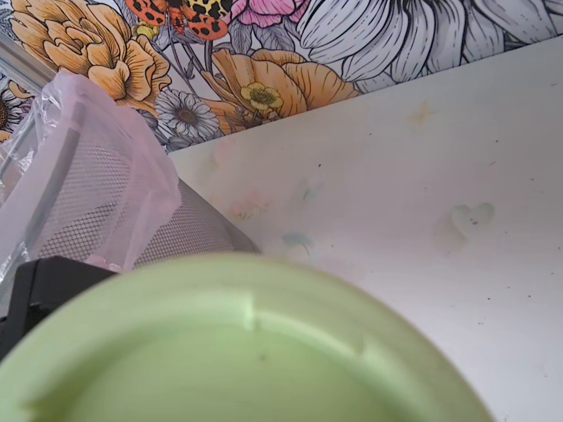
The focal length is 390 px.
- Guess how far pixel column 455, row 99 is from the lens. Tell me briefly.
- Maybe 450 millimeters.
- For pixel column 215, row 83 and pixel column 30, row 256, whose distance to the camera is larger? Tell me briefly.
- pixel column 215, row 83
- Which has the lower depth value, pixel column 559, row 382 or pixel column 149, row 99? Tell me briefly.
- Looks like pixel column 559, row 382.
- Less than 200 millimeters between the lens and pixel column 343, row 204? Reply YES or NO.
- NO.
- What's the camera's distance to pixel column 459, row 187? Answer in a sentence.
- The camera is 401 millimeters from pixel column 459, row 187.
